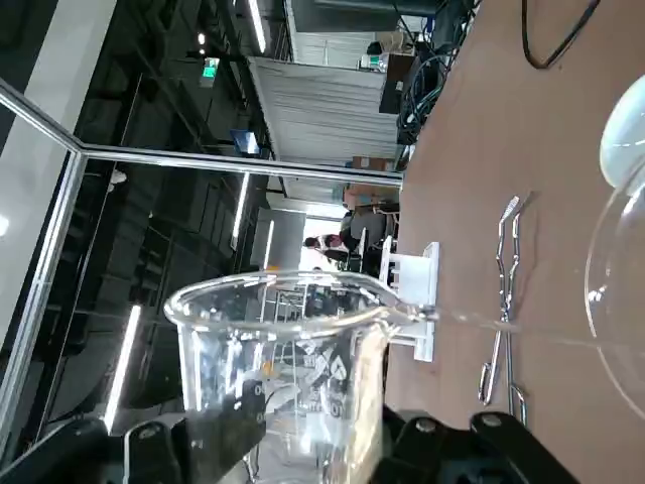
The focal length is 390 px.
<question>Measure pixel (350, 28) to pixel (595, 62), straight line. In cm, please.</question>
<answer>103.2cm</answer>
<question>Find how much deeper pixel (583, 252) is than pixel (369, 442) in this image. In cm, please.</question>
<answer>18.6cm</answer>
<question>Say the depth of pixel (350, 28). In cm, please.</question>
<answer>118.9cm</answer>
